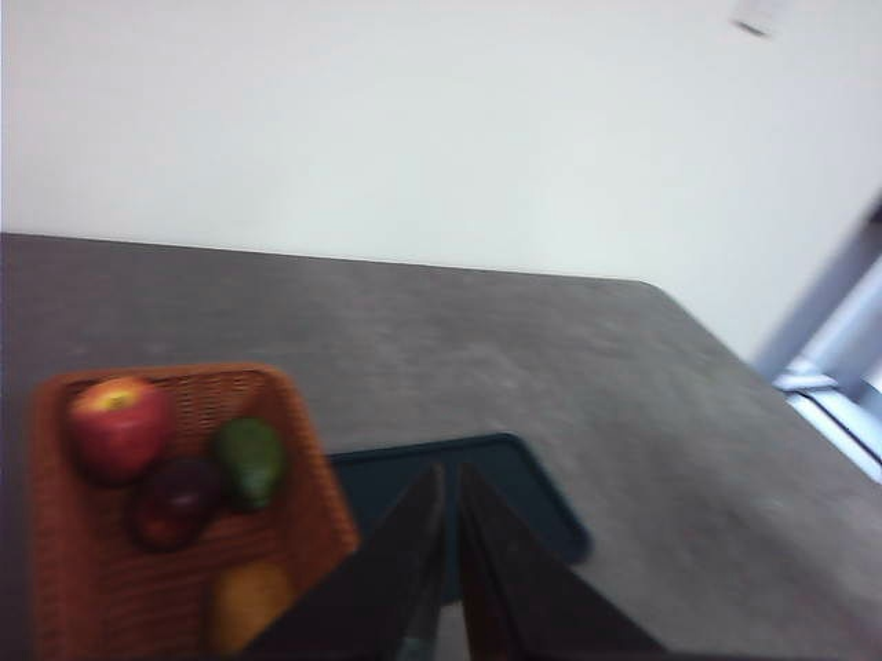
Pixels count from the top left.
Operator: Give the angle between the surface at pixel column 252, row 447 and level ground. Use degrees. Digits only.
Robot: 9
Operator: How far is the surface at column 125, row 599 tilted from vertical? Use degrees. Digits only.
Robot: 89
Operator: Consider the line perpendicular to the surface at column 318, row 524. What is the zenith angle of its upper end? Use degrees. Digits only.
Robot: 67
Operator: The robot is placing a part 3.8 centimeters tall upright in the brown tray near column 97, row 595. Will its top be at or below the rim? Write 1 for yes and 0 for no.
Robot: 1
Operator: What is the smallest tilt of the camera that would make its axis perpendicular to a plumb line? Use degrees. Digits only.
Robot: 31
